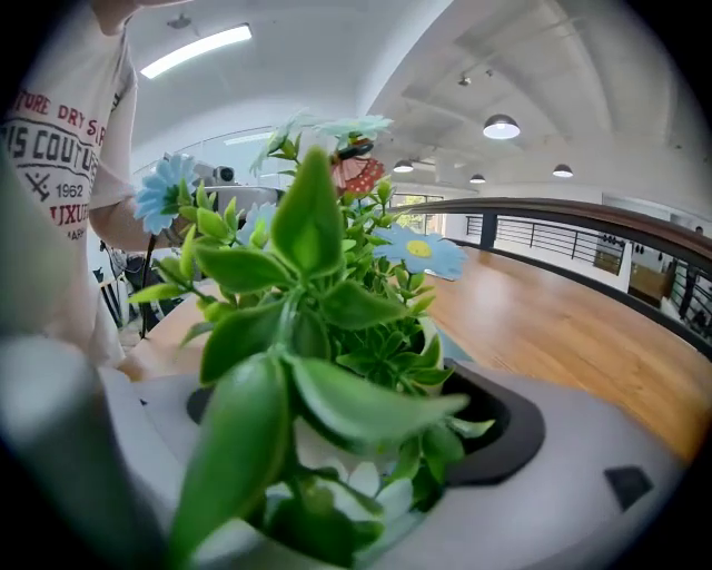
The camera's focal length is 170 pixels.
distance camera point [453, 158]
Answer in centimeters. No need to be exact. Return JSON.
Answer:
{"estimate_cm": 444}
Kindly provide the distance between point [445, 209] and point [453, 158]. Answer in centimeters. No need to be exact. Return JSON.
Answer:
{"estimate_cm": 576}
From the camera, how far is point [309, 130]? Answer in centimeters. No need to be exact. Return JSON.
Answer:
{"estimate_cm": 204}
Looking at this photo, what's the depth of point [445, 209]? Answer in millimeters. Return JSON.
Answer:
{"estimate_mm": 884}
